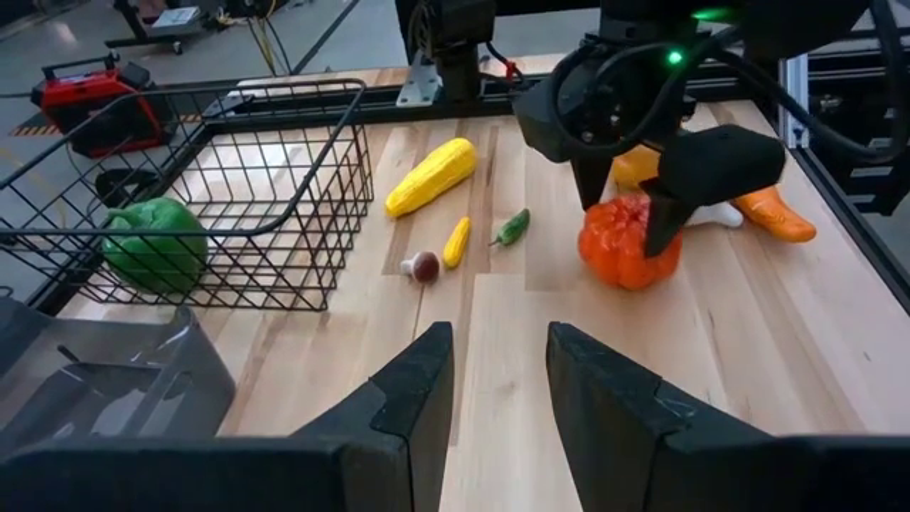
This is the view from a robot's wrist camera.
When packing items in order from the camera's right side to its left side, would the gripper be packed before the carrot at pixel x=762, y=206? Answer in JSON. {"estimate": "no"}
If a pan meant to centre the carrot went the wrong way, which edge of the view would the carrot drift toward, left or right? Answer in JSON. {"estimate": "right"}
